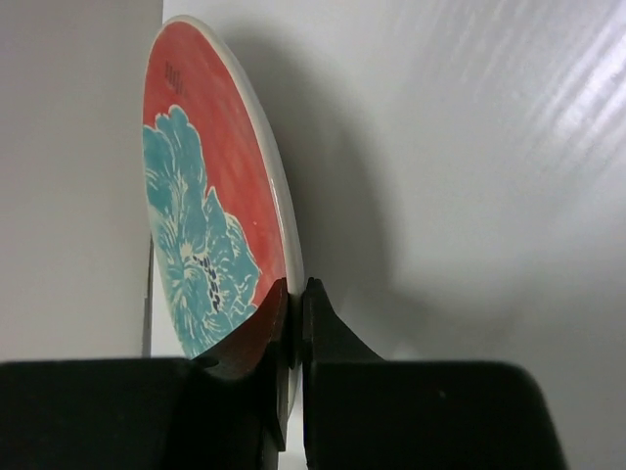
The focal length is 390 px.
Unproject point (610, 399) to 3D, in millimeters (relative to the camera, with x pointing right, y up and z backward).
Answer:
(78, -43, -101)

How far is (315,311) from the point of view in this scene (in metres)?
0.107

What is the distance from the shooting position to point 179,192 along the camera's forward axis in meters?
0.251

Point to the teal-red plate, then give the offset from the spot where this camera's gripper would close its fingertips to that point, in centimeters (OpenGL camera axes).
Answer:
[210,196], offset (-5.3, 4.3, -6.8)

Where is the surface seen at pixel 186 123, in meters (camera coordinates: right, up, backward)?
(-0.072, 0.064, -0.216)

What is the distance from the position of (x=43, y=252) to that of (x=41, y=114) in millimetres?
152

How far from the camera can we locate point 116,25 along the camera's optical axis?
0.929ft

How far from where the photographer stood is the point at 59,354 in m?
0.505

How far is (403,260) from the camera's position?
0.145 meters

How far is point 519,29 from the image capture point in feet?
0.324

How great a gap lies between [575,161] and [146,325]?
573 mm

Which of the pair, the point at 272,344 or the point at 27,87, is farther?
the point at 27,87

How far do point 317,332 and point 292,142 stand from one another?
11.2cm

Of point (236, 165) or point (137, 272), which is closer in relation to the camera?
point (236, 165)

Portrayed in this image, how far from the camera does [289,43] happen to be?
6.58 inches

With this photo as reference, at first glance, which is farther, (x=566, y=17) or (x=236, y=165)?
(x=236, y=165)

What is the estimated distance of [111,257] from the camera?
0.439 meters

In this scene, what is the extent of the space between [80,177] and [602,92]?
384 mm
